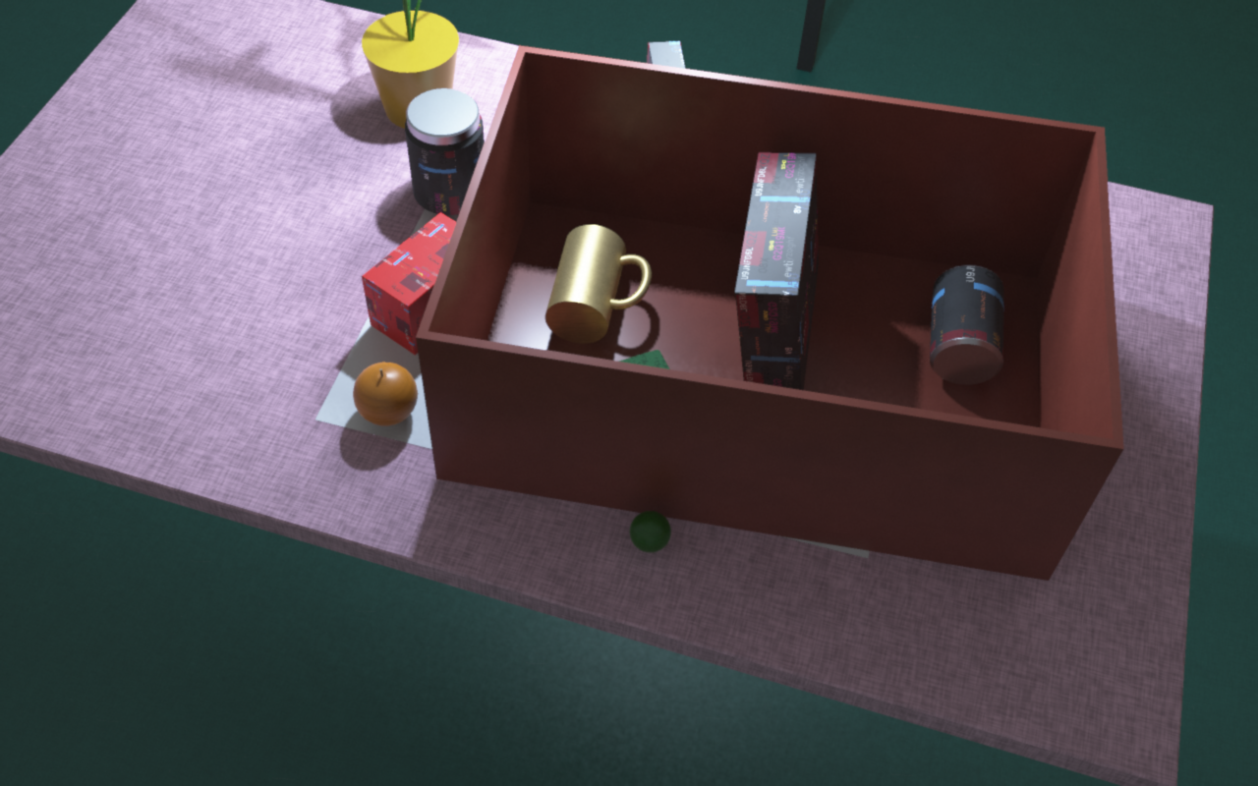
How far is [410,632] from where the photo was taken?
2.210m

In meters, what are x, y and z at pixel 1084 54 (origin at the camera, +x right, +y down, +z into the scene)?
(1.074, -0.798, 3.175)

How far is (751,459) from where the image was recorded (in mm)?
1212

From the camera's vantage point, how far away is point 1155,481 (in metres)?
1.358

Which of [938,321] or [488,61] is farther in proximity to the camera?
[488,61]

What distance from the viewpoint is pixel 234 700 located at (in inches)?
83.81

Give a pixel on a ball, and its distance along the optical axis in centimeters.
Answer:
(650, 532), 126.0 centimeters

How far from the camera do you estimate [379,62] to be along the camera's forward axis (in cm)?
155.3

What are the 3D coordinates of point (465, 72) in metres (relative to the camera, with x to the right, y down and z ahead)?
(-0.207, -0.406, 1.704)

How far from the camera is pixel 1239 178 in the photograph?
2935 mm

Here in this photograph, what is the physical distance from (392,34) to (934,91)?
180.1 cm

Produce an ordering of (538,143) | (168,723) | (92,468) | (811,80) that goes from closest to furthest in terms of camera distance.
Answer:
(92,468), (538,143), (168,723), (811,80)

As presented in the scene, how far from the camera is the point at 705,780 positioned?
207.5 centimetres

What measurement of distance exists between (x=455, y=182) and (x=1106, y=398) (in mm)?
737

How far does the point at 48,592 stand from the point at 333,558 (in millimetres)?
466

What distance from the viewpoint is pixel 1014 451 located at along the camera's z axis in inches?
44.76

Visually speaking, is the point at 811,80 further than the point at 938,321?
Yes

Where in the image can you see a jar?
(442, 147)

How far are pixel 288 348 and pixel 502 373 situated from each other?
0.355 m
